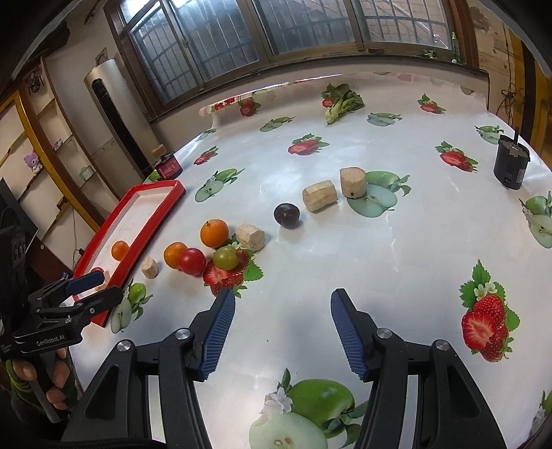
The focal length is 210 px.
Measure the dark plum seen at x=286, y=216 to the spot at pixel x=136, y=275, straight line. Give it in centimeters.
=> 24.8 cm
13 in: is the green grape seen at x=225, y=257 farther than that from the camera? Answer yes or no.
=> no
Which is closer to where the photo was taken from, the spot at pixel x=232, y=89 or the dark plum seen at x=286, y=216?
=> the dark plum seen at x=286, y=216
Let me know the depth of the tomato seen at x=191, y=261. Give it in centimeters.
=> 21.6 cm
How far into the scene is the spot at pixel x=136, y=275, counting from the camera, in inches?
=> 10.6 in
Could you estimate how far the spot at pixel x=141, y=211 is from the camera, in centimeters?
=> 38.8 cm
